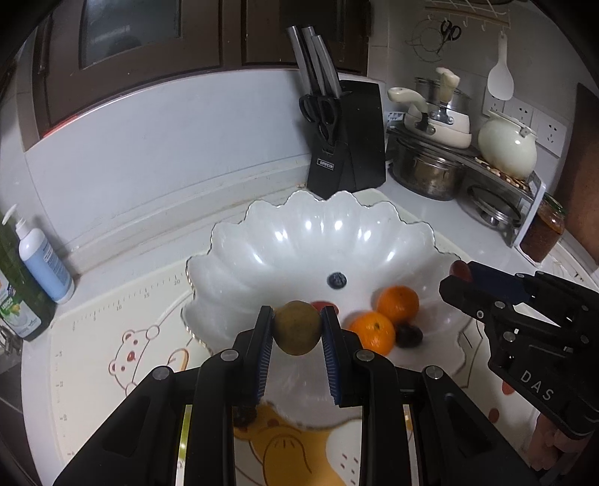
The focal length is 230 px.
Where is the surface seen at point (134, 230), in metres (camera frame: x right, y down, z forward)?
(-0.276, -0.040, 0.322)

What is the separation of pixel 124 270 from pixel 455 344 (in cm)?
43.9

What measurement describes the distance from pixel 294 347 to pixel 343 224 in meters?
0.231

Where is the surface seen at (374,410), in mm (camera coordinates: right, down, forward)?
(21, 43, 49)

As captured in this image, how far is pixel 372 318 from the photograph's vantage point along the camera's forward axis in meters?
0.192

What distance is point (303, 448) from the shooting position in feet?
0.477

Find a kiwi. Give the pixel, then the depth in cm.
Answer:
[298,327], 10.6 cm

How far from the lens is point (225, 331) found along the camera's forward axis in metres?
0.198

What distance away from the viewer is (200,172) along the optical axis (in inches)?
14.06

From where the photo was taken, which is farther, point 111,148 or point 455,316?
point 111,148

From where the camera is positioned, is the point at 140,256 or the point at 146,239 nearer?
the point at 140,256

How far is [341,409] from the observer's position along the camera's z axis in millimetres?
135

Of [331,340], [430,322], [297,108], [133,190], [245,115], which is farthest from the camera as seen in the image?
[297,108]

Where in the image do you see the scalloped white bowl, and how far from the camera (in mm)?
(300,239), 308 mm

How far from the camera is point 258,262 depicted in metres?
0.284

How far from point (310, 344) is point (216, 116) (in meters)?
0.366

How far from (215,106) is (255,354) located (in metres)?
0.372

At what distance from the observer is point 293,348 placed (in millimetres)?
107

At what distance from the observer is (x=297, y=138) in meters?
0.427
